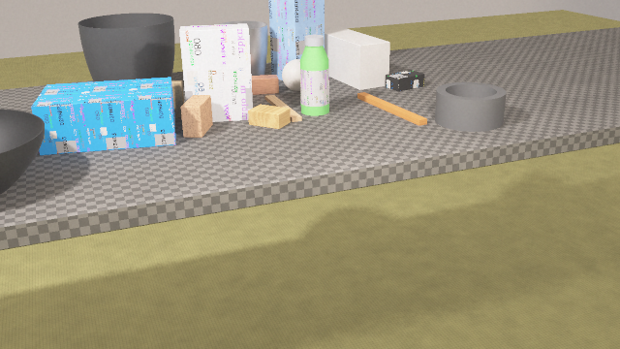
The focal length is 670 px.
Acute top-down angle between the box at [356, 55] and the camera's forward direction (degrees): 27 deg
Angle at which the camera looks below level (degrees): 22 deg
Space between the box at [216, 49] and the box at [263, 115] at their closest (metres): 0.006 meters
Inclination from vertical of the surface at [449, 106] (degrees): 0 deg
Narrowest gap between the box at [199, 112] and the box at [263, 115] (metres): 0.056 meters
